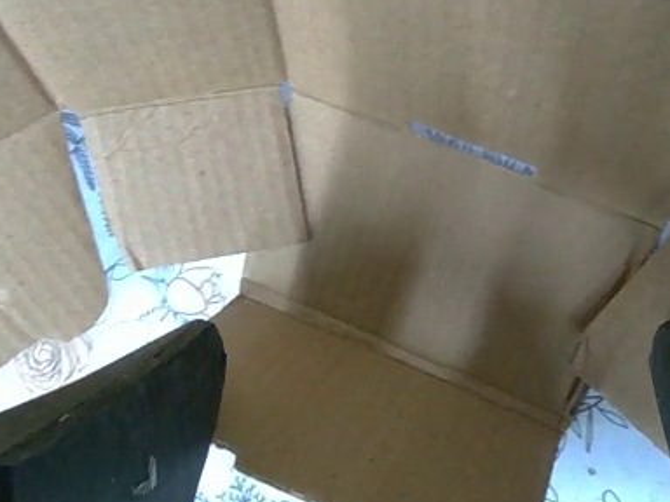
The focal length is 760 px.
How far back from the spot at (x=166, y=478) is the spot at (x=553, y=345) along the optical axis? about 4.2 cm
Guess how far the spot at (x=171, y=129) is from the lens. about 16.6 cm
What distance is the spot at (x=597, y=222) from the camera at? about 15.7 cm
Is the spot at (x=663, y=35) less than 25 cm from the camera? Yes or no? yes
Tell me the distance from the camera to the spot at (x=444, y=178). about 16.6 cm
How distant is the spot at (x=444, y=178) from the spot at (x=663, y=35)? about 6.4 cm
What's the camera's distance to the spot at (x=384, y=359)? about 17.8 cm
